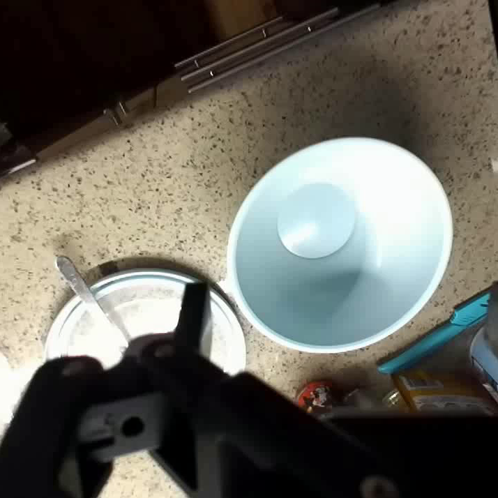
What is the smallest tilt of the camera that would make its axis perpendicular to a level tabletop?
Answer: 25°
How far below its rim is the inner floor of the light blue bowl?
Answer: 7.7 centimeters
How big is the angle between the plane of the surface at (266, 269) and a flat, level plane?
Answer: 56°
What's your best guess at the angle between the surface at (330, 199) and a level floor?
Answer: 1°
